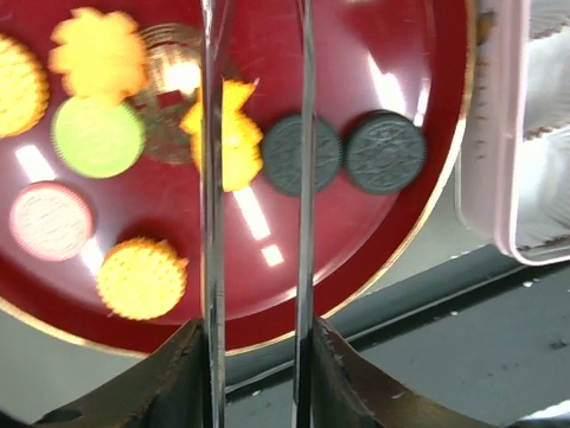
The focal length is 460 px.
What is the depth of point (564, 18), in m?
0.219
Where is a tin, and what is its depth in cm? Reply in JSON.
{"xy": [491, 126], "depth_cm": 23.2}
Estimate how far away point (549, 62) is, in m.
0.243
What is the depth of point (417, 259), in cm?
30.1
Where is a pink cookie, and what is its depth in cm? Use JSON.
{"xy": [50, 218], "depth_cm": 26.1}
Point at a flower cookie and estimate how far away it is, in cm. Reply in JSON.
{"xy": [225, 131], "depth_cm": 24.1}
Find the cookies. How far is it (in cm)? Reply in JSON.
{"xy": [96, 136], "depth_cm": 24.2}
